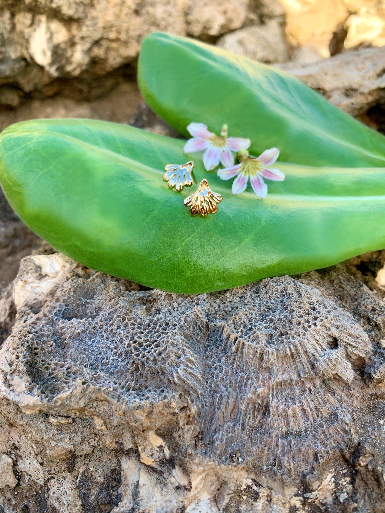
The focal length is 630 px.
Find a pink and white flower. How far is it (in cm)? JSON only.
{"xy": [214, 145], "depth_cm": 21.5}
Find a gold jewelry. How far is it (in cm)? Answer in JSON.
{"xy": [203, 200], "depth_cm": 18.3}
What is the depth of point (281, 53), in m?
0.308
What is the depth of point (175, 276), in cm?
18.2
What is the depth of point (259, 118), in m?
0.223
